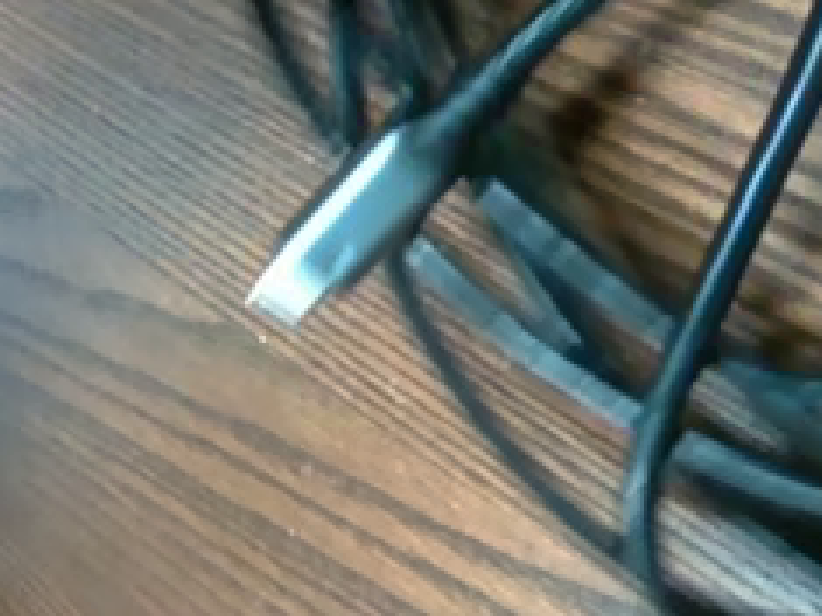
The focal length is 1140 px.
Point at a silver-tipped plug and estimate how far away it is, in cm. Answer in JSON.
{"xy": [365, 211], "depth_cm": 17.2}
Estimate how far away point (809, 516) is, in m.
0.15
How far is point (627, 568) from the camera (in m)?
0.17
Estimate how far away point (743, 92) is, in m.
0.14
